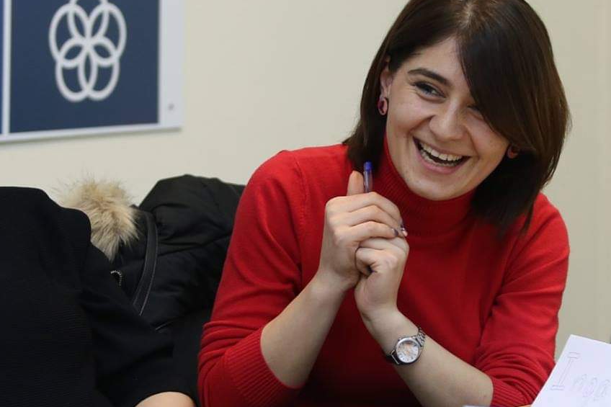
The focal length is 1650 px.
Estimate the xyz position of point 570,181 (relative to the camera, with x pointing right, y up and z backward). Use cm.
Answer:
(77, 6, -477)

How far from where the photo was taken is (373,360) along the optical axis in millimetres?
2302

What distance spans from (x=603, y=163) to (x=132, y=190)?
1952mm

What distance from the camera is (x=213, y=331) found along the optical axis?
2.32 m

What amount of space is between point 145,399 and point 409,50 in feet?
2.00

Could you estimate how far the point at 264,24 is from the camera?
3741 mm

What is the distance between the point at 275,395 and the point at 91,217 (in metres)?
0.47

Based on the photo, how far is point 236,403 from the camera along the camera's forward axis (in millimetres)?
2240

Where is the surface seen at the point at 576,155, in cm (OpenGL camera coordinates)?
(79, 14, -478)

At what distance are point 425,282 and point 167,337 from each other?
385 millimetres

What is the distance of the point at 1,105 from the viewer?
10.3 ft

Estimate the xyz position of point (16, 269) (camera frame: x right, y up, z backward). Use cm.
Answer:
(-38, -9, -218)

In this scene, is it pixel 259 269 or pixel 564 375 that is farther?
pixel 259 269

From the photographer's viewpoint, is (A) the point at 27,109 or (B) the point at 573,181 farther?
(B) the point at 573,181

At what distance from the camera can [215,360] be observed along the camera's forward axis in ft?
7.50

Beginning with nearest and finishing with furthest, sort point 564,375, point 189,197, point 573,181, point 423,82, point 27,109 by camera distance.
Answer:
point 564,375 → point 423,82 → point 189,197 → point 27,109 → point 573,181

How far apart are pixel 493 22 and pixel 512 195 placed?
28cm

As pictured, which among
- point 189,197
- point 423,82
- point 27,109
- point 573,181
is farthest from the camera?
point 573,181

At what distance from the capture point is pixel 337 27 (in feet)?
12.9

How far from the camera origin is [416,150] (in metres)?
2.29

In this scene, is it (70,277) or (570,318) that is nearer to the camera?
(70,277)

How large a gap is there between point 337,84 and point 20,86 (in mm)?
984

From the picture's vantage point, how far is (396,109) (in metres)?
2.28
